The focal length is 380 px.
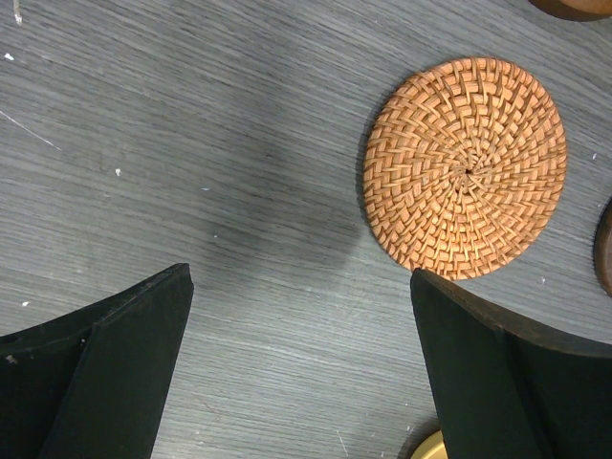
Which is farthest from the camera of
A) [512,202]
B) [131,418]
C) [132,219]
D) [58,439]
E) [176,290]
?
[512,202]

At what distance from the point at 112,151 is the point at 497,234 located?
185 mm

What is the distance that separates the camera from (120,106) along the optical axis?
15.2 cm

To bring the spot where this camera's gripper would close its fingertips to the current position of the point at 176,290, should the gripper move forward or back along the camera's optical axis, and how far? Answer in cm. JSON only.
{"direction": "back", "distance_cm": 1.9}

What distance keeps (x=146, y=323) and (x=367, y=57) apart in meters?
0.138

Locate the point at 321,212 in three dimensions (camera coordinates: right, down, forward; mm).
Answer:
(7, -9, 177)

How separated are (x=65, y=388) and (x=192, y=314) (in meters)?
0.109

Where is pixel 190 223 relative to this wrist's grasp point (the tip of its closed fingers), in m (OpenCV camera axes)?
(-0.050, -0.020, 0.019)

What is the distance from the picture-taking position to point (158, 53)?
0.149m

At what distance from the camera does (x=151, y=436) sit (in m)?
0.111

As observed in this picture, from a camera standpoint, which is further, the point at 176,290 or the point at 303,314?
the point at 303,314

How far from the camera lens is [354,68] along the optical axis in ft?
0.537

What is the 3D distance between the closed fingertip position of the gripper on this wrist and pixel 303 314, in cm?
4.6

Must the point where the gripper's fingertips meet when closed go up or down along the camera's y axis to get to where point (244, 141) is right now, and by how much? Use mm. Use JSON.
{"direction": "up", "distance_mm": 56}

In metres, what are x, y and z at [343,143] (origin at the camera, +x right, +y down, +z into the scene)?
(0.017, -0.040, 0.171)

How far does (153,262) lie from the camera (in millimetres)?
169

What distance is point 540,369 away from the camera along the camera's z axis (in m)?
0.068

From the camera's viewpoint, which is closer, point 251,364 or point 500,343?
point 500,343

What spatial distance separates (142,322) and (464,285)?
0.533 feet

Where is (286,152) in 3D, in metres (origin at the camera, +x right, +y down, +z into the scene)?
(-0.009, -0.035, 0.168)

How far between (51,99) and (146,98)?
3.6 centimetres

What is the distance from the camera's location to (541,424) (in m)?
0.069

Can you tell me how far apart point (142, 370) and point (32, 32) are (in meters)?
0.134

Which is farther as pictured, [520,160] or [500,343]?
[520,160]

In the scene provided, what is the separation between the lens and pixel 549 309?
21.4 cm

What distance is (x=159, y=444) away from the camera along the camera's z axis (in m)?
0.192

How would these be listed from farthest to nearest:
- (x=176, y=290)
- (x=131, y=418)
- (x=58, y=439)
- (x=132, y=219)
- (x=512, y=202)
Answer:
1. (x=512, y=202)
2. (x=132, y=219)
3. (x=176, y=290)
4. (x=131, y=418)
5. (x=58, y=439)
